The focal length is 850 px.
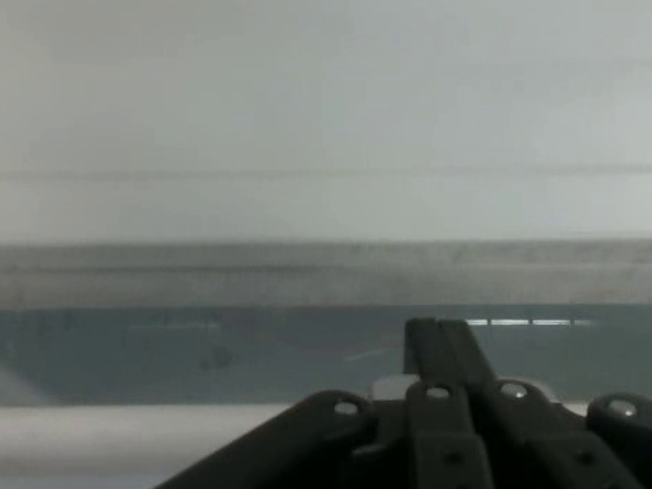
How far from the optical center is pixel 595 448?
0.115 m

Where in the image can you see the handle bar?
(62, 439)

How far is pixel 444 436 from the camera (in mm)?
120

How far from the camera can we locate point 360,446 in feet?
0.424

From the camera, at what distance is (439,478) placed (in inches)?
4.27

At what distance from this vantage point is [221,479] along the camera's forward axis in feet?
0.369

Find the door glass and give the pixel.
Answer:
(203,357)

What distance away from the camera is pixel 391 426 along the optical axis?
134mm
